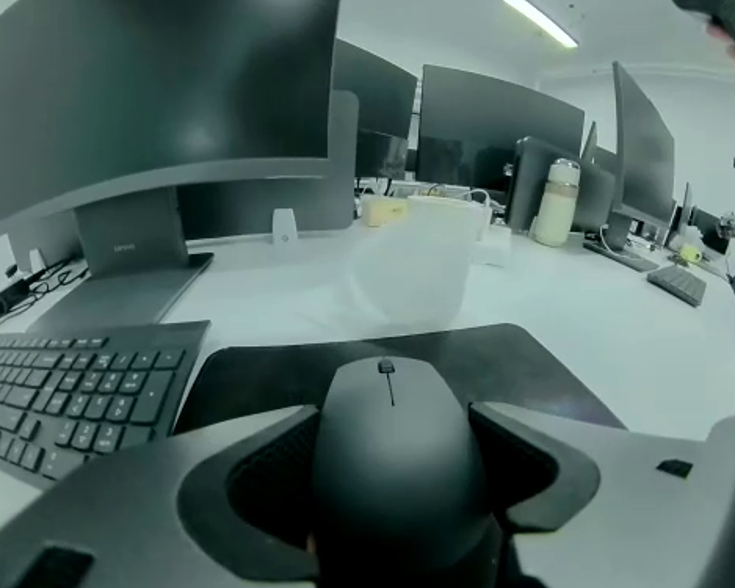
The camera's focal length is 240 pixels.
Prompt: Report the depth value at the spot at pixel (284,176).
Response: ~19 centimetres

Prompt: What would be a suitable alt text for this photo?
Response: A gripper holds a computer mouse above a mouse pad on a desk with monitors and a keyboard.

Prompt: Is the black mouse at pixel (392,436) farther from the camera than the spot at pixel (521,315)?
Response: no

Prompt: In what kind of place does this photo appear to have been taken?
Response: An office with computer workstations

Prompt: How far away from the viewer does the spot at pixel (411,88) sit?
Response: ~62 centimetres

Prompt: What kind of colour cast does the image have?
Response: A cool, slightly greenish tint

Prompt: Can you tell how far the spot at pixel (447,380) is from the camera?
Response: ~14 centimetres

